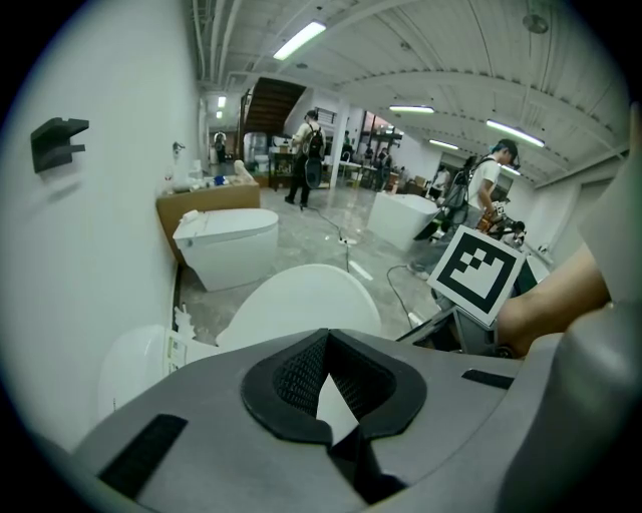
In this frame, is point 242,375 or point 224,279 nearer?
point 242,375

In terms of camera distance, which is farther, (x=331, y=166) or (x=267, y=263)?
(x=331, y=166)

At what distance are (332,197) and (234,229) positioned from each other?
2.829 metres

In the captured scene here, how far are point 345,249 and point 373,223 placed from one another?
777 mm

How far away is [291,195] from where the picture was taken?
102.53 inches

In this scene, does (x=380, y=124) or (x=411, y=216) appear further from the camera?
(x=380, y=124)

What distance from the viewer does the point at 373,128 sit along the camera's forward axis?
401.2cm

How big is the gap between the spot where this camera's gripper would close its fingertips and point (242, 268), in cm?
105.5

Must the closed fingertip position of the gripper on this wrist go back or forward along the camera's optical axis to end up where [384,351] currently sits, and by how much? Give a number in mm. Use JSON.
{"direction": "back", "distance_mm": 39}

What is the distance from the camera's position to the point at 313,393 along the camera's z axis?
0.078 m

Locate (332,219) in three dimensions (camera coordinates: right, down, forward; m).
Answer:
(0.107, -0.535, 2.297)

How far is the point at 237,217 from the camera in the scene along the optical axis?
3.109ft

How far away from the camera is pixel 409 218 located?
170.0 cm

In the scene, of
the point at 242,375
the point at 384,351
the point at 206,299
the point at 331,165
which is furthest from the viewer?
the point at 331,165

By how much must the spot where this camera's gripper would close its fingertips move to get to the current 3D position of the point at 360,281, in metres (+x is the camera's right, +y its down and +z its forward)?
(0.304, 0.183, 1.210)

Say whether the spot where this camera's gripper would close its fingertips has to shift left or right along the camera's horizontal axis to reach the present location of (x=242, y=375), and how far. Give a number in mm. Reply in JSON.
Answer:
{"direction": "left", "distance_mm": 43}

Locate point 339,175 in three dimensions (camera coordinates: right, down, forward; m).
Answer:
(0.430, -2.438, 4.363)

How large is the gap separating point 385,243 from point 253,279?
1.641 m

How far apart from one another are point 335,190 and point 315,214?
1.922 meters

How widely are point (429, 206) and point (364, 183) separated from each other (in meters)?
3.006

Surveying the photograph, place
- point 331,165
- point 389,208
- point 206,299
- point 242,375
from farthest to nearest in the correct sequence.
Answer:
point 331,165, point 389,208, point 206,299, point 242,375

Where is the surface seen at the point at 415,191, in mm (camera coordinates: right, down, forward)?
(1913, -1335, 2811)

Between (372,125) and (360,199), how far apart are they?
9.802 feet

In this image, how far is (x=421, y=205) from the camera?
1897 mm

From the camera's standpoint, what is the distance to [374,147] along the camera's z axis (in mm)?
4327

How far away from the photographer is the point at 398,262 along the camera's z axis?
1.654 meters

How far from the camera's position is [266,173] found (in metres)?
3.498
